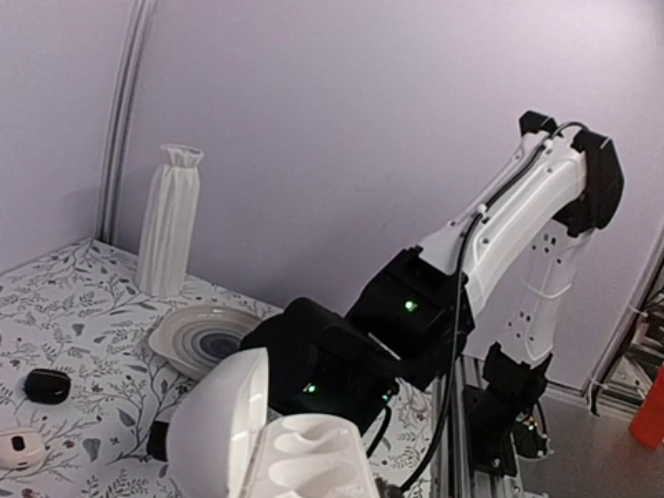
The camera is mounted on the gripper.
Teleop here, how wide is the white vase at 167,237 so I can set the jaws? No need to be exact. Say it as you would aloud. Seventy-six millimetres.
Estimate how far from the lens the case at 289,480 is. No need to be exact. Say it as you would aloud. Seventy-eight millimetres.
